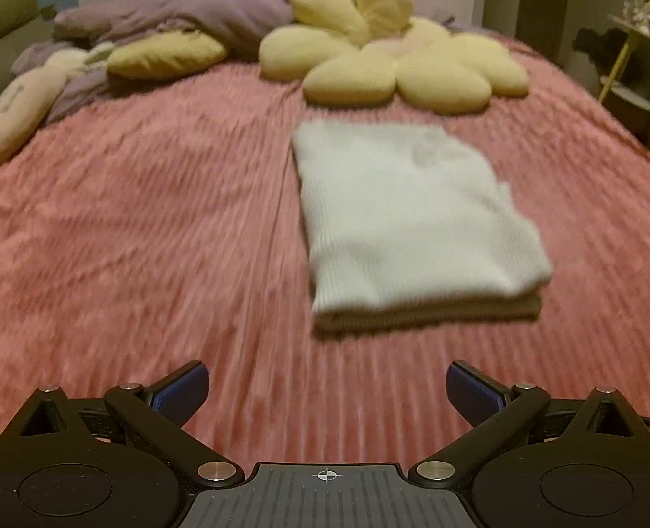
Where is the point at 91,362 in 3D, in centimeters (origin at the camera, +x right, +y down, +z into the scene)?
(-19.7, 8.2, 26.1)

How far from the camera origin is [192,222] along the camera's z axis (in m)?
0.396

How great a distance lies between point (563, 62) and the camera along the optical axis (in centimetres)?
231.1

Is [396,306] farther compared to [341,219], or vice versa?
[341,219]

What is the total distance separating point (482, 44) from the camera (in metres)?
0.633

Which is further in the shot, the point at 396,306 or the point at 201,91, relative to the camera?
the point at 201,91

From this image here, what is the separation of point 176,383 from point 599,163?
597mm

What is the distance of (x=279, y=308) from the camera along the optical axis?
0.296 m

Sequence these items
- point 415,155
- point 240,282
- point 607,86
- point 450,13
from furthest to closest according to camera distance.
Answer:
point 607,86 → point 450,13 → point 415,155 → point 240,282

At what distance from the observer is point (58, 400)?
0.245ft

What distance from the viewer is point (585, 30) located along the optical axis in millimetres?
1584

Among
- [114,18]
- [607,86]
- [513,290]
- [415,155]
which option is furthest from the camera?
[607,86]

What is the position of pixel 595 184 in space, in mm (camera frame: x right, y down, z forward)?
(364, -110, 396)

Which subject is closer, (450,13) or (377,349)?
(377,349)

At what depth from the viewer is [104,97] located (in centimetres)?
70.8

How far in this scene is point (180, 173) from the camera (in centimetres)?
45.9

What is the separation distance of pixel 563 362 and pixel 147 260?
15.45 inches

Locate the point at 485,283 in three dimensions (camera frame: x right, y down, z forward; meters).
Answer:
(0.122, 0.014, 0.264)

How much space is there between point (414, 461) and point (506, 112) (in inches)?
21.50

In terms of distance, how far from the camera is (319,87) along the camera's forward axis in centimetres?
54.0

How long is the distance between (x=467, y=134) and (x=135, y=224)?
17.99 inches

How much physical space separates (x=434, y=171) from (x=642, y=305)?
0.262 metres

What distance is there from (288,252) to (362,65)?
388 mm
